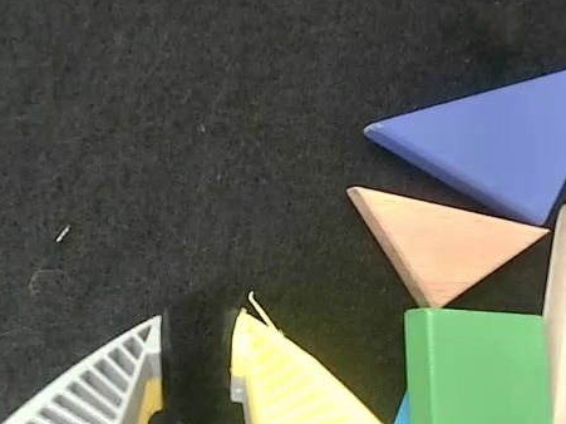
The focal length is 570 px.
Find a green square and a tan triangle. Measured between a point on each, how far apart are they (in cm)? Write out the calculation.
Green square: pixel (477, 386), depth ≈ 12.9 cm
Tan triangle: pixel (439, 243), depth ≈ 13.3 cm
Difference across the image ≈ 3.3 cm
Depth difference = 13.3 - 12.9 = 0.4 cm
Distance = sqrt(difference across the image^2 + depth difference^2) = sqrt(3.3^2 + 0.4^2) = 3.3 cm
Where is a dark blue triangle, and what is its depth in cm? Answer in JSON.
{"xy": [503, 143], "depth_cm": 13.7}
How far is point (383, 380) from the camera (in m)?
0.139
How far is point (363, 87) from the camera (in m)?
0.140
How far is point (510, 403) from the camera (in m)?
0.130
